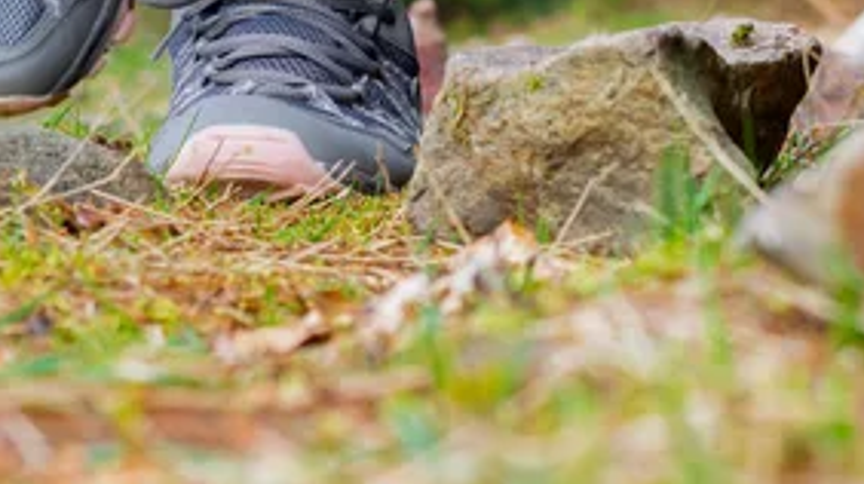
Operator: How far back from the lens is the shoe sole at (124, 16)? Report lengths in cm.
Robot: 117.1cm
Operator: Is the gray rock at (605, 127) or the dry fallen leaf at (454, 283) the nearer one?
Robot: The dry fallen leaf
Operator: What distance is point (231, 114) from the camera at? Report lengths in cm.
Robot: 103.3cm
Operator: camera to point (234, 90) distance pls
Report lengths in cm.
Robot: 104.6cm
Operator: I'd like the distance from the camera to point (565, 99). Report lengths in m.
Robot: 0.919m
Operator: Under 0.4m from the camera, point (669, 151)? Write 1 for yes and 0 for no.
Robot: 0
